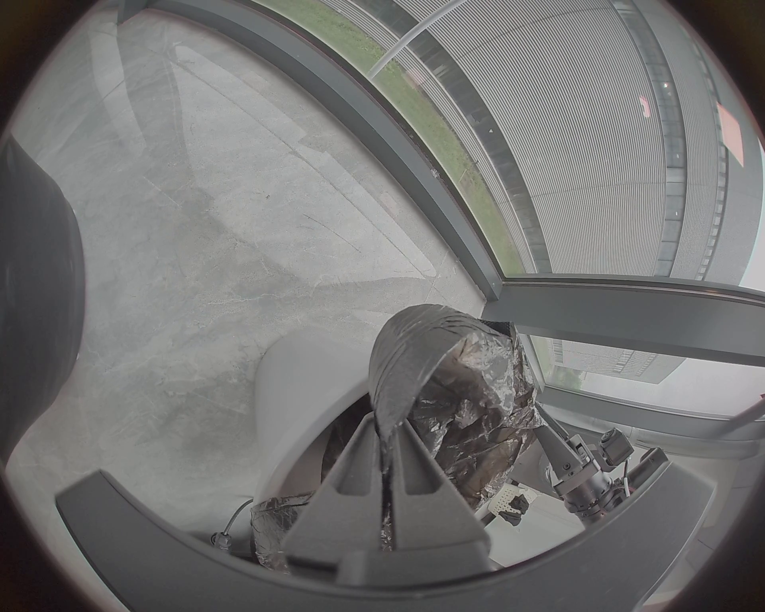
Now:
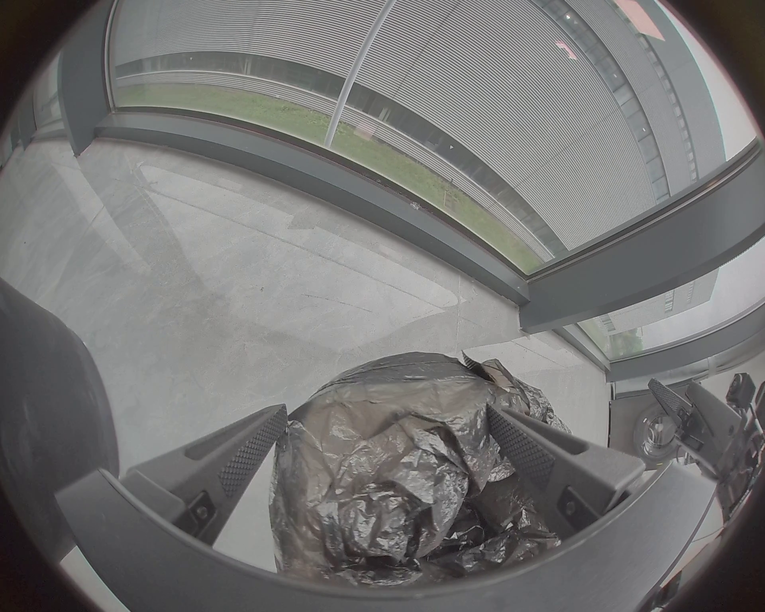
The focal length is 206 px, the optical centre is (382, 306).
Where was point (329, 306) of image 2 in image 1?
[324, 233]
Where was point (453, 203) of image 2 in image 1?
[469, 185]
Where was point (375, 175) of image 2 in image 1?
[410, 129]
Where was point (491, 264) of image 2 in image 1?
[479, 253]
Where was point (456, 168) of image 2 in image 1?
[487, 156]
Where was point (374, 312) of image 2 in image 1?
[362, 253]
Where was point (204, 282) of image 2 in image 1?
[213, 173]
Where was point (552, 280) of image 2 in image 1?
[525, 291]
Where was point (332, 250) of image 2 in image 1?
[344, 183]
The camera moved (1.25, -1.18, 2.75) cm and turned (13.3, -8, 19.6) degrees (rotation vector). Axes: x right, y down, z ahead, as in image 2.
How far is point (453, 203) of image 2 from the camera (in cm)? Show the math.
Match in image 1: (469, 185)
Lens distortion: too large to triangulate
Depth ≈ 40.5 cm
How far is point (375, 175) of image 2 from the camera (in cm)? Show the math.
Match in image 1: (410, 129)
Lens distortion: too large to triangulate
Depth ≈ 36.8 cm
